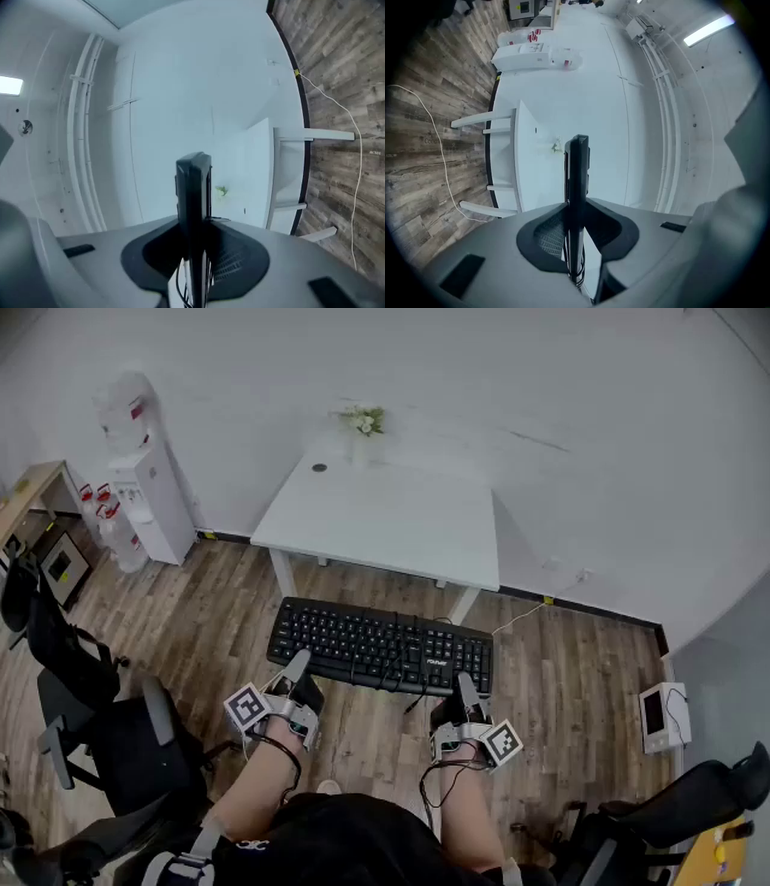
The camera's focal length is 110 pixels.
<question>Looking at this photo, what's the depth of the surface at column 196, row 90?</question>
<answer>111.2 cm</answer>
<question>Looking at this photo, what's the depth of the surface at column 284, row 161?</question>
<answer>93.3 cm</answer>
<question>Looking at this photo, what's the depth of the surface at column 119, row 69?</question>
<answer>134.5 cm</answer>
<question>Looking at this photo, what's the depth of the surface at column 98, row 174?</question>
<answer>165.0 cm</answer>
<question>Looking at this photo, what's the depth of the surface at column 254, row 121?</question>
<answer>100.8 cm</answer>
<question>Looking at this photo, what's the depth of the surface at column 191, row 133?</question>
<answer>117.5 cm</answer>
